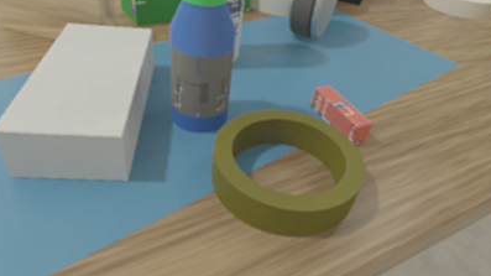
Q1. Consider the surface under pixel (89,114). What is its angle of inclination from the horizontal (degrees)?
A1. 0

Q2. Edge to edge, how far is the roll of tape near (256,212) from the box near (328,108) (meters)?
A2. 0.022

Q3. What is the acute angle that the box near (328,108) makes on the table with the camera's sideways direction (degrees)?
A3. 64

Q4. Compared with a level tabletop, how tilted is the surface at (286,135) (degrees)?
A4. 90

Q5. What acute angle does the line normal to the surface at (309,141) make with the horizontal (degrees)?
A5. 0

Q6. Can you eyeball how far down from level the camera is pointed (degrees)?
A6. 38

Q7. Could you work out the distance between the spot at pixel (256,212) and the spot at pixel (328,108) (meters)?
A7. 0.137

